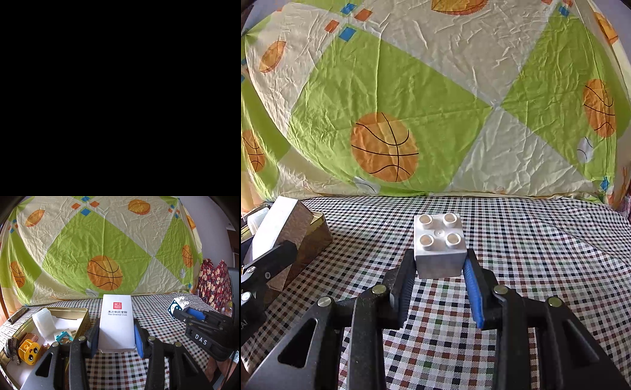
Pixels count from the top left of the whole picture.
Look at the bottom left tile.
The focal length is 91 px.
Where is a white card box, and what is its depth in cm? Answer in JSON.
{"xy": [117, 321], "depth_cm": 10.5}
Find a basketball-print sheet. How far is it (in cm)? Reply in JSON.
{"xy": [104, 255], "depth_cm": 35.0}
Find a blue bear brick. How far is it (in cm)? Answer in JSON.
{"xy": [62, 338], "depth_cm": 14.8}
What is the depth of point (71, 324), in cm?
24.9
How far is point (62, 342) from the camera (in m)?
0.142
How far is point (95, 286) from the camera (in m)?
0.394
